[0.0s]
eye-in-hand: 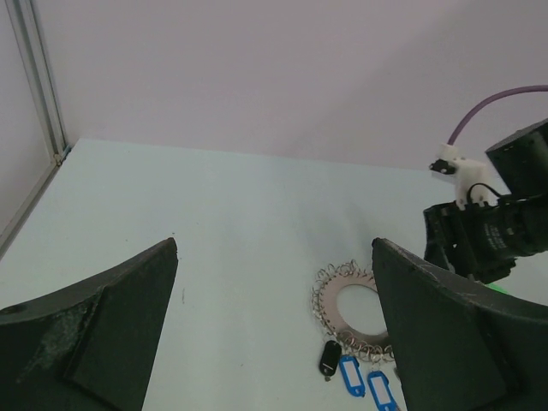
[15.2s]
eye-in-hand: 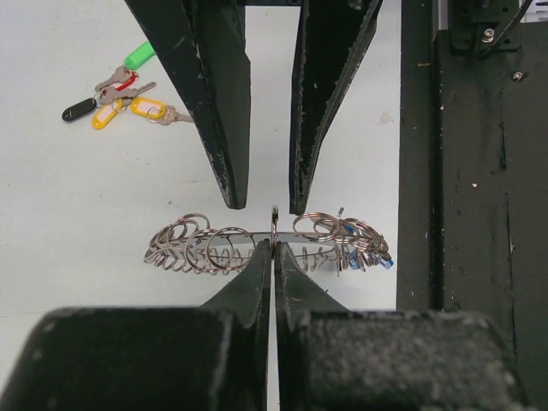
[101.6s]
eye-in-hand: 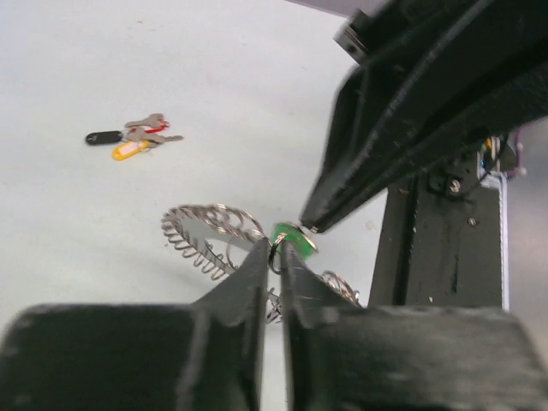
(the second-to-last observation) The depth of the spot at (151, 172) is three hundred eighty-nine millimetres.
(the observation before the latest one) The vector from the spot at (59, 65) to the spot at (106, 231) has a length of two hundred fifty-three millimetres.
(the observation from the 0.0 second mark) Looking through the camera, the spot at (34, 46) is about five hundred sixty-two millimetres away.
